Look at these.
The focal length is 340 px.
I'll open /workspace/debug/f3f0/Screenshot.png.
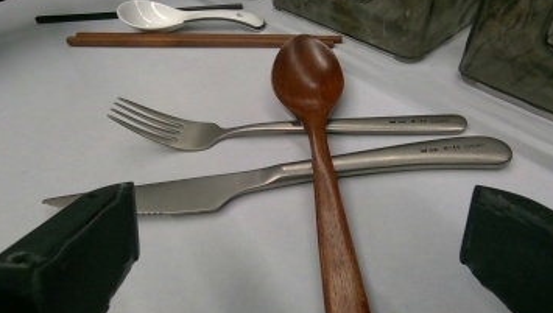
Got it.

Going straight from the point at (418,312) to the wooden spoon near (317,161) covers 7.4 cm.
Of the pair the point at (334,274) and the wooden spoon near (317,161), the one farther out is the wooden spoon near (317,161).
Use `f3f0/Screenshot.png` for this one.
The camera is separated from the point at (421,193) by 15.1 cm.
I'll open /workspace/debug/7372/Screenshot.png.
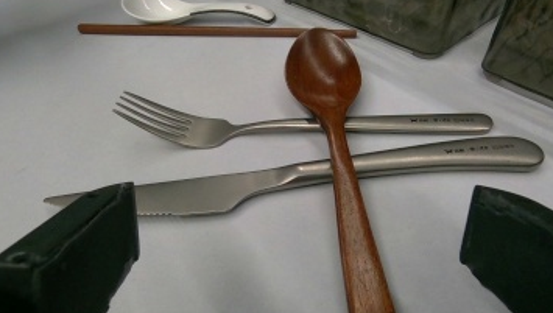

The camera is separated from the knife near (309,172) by 15.5 cm.
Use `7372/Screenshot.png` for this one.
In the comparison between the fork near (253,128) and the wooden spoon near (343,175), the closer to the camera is the wooden spoon.
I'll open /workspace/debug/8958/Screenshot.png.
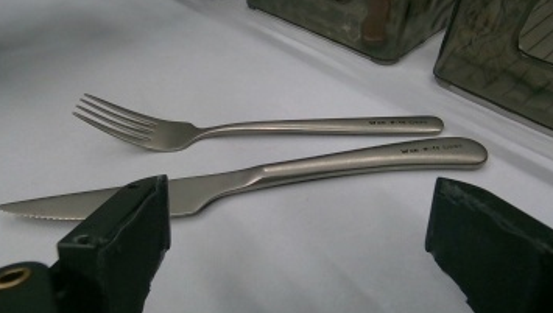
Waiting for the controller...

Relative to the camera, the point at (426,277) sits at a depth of 12.4 cm.
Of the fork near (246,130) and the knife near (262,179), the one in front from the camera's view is the knife.
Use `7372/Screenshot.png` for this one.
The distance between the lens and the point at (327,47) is 19.1 cm.
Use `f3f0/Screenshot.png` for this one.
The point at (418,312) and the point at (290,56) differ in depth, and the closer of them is the point at (418,312).
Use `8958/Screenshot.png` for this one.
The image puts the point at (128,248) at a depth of 6.8 cm.
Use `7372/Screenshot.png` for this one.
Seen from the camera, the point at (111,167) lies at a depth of 18.4 cm.
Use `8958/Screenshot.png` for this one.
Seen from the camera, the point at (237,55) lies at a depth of 24.2 cm.
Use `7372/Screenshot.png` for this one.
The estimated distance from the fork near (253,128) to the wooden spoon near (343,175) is 5.9 cm.
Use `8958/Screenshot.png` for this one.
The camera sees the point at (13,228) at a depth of 15.4 cm.
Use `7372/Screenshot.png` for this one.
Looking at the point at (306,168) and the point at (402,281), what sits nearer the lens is the point at (402,281).
